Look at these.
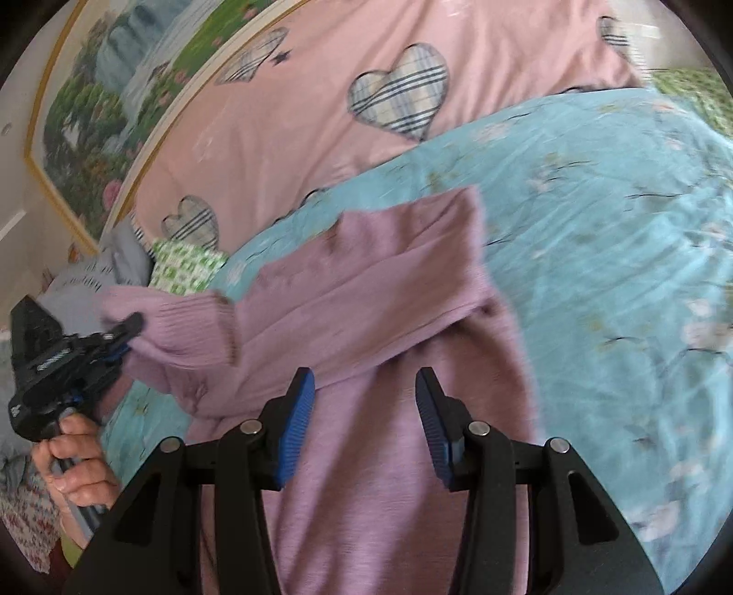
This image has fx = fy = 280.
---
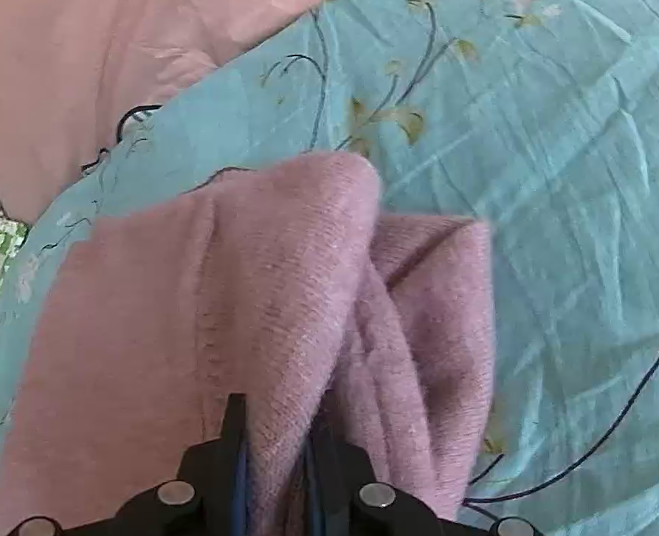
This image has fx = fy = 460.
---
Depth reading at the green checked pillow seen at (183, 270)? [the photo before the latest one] 25 in
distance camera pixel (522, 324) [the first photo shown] 8 in
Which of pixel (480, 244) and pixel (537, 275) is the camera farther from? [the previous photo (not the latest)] pixel (480, 244)
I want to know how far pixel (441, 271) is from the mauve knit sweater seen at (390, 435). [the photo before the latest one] 6 in
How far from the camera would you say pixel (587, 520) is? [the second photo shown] 4 in
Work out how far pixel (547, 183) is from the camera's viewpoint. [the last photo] 5 in
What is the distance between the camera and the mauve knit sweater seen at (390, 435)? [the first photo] 8 in
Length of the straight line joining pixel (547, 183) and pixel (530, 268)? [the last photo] 1 in
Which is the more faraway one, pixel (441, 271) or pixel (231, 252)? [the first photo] pixel (231, 252)
